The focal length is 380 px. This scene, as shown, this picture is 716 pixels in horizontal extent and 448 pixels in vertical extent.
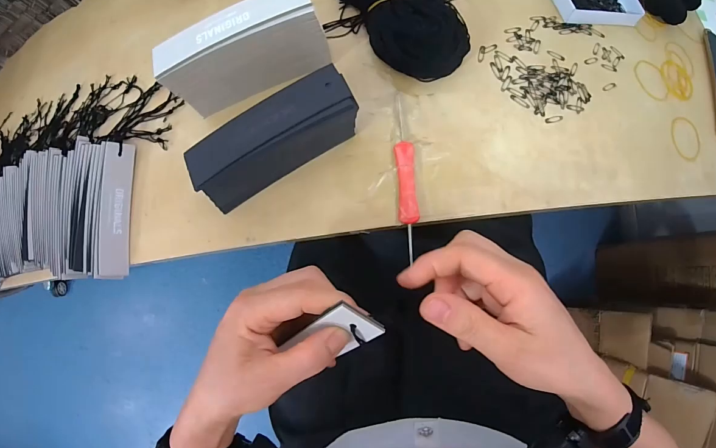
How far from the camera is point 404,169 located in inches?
11.56

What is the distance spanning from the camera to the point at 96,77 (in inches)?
13.63

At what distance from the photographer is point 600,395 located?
0.630 ft

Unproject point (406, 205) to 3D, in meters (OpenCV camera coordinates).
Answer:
(0.038, -0.014, 0.289)

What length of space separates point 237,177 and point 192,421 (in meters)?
0.178

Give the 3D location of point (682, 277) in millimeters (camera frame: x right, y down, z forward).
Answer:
(747, 98, 615)

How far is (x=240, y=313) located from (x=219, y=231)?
0.113 metres

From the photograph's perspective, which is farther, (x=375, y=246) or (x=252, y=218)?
(x=375, y=246)

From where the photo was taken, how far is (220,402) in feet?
0.687

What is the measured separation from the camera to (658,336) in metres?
0.577

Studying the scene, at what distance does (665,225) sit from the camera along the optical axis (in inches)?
29.54

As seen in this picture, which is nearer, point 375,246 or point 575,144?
point 575,144

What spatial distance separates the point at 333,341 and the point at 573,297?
3.063 feet

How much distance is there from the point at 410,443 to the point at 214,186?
29.8cm

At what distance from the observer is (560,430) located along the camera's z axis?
229mm

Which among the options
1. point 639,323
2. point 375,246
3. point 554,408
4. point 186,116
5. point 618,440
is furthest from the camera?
point 639,323

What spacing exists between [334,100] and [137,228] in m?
0.222

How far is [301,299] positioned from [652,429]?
1.026ft

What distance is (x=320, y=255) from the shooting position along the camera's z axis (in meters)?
0.482

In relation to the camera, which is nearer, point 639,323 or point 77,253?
point 77,253

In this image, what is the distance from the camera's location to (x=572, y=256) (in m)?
0.994

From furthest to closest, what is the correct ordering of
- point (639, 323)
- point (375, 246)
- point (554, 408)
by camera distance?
1. point (639, 323)
2. point (375, 246)
3. point (554, 408)

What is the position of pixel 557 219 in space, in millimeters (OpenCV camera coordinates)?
(593, -25, 1005)
